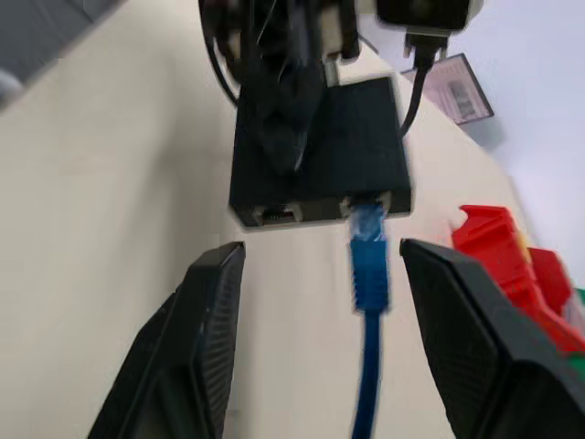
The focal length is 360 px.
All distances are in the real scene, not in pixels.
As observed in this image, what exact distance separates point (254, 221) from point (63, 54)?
0.614 feet

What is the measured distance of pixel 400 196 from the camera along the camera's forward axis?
0.383 ft

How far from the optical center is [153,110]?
24.7 cm

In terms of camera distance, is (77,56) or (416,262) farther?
(77,56)

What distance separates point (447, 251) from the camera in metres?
0.09

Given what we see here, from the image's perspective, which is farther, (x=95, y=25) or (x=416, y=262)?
(x=95, y=25)

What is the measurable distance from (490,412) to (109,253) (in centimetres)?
17.4

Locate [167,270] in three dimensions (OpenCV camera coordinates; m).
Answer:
(-0.066, 0.028, 0.197)

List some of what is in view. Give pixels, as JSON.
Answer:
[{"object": "blue Ethernet cable", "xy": [370, 265]}]

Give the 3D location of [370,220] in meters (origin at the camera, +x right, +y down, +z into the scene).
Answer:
(0.026, 0.001, 0.113)

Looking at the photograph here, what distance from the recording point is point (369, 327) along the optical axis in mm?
96

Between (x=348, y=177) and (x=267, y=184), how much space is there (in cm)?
2.8

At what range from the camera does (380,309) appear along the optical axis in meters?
0.10

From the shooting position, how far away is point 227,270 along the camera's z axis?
8.0 cm

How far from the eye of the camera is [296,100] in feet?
0.37

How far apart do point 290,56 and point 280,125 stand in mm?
21

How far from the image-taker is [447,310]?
73 millimetres

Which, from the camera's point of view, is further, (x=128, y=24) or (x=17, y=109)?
(x=128, y=24)
